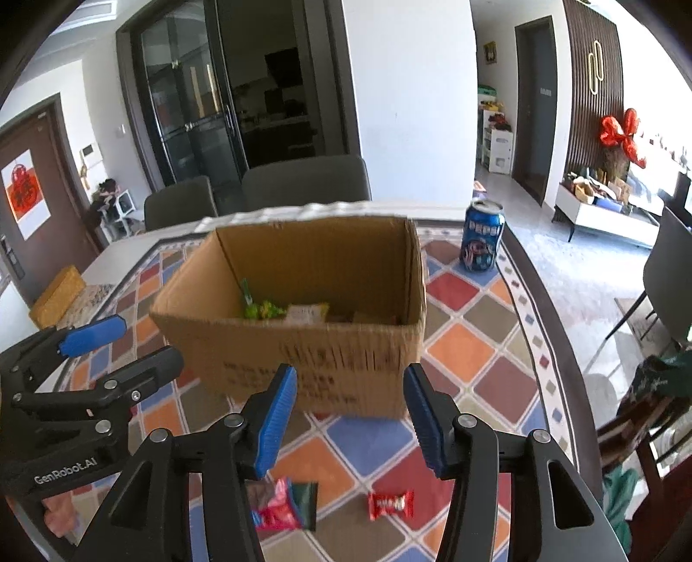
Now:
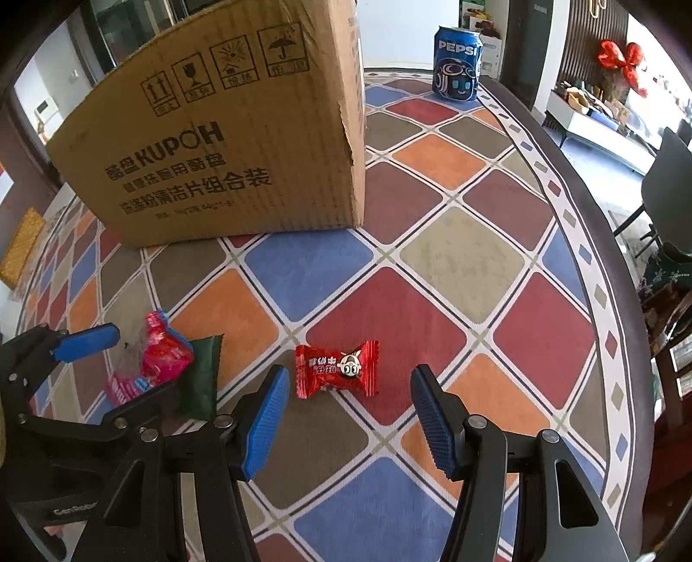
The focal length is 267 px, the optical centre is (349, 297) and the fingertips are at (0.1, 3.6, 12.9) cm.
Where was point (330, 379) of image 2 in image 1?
[387, 510]
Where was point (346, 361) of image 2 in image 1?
[397, 501]
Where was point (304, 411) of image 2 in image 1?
[369, 526]
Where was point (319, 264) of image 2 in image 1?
[379, 441]
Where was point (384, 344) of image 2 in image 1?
[417, 490]
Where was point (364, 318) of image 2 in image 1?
[406, 476]
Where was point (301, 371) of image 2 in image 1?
[372, 507]
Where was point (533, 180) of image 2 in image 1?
[528, 359]
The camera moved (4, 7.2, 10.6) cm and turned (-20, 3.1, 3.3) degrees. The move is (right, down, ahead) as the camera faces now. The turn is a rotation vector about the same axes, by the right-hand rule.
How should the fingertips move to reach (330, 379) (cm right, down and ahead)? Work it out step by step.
Match in image 1: (387, 510)
Lens distortion: too large to triangulate
Estimated depth ~ 11.9 cm
Right of the camera ~ -0.9 cm
Down from the camera ~ 3.8 cm
Offset = (right, down, depth) - fingertips = (-0.9, 3.8, 11.9) - (0.1, 3.6, 12.9) = (-1.0, 0.2, -1.0) cm
Would the fingertips close on that exact spot? yes
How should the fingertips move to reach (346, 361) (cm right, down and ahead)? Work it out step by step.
Match in image 1: (397, 501)
Lens distortion: too large to triangulate
Estimated depth ~ 12.2 cm
Right of the camera = (x - centre x) * depth / focal length = (346 - 349) * 12.2 / 267 = -0.1 cm
Down from the camera = (y - centre y) * depth / focal length = (361 - 297) * 12.2 / 267 = 2.9 cm
Offset = (right, down, depth) - fingertips = (-0.1, 2.9, 12.2) - (0.1, 3.6, 12.9) = (-0.2, -0.7, -0.7) cm
Would the fingertips close on that exact spot? yes
